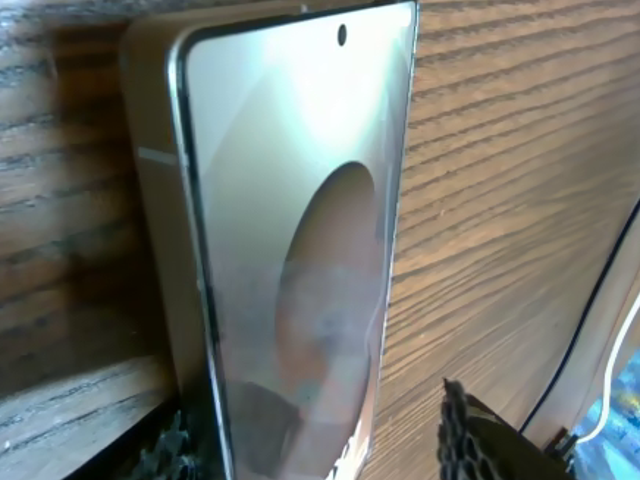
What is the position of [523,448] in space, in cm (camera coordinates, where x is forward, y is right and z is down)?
(6.7, 2.9, 3.0)

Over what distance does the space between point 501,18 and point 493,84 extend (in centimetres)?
2.0

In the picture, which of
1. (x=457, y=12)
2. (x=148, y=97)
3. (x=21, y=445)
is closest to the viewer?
(x=148, y=97)

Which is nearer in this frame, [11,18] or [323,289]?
[11,18]

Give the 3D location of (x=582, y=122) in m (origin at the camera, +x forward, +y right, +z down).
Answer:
(0.222, 0.124, -0.055)

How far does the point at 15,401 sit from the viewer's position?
0.087 metres

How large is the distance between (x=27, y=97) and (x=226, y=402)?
5.8 centimetres

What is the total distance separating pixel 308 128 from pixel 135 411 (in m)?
0.074

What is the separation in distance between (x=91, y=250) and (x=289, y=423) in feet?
0.182

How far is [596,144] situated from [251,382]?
239 mm

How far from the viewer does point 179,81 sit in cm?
5.9

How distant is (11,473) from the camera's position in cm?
9.2

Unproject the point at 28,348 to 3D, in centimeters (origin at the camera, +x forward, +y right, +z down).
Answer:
(8.4, -5.1, 1.9)

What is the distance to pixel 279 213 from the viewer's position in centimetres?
8.1

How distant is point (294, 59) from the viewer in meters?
0.073

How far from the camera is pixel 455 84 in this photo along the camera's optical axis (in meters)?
0.141

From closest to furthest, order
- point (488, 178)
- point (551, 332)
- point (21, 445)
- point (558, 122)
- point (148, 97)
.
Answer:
point (148, 97) < point (21, 445) < point (488, 178) < point (558, 122) < point (551, 332)

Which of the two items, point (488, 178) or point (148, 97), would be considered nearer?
point (148, 97)

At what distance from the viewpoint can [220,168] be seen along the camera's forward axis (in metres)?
0.068

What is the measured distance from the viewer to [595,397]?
65.3 cm

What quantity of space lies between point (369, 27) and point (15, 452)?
103 mm

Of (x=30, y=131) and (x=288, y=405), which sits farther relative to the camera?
(x=288, y=405)

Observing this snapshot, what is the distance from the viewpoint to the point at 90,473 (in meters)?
0.062
